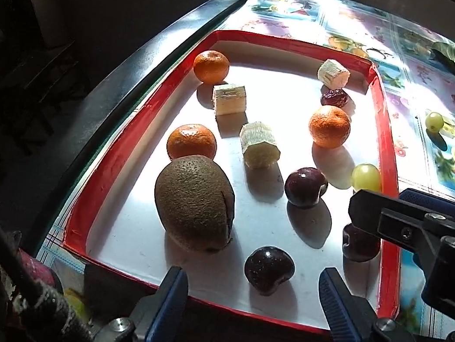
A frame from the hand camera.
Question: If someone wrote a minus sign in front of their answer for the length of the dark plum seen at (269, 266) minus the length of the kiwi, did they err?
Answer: No

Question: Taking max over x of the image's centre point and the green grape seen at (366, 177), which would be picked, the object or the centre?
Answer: The object

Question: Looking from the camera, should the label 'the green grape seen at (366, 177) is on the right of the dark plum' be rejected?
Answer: No

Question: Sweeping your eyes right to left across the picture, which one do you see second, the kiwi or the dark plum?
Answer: The kiwi

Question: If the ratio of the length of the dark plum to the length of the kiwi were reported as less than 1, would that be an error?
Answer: No

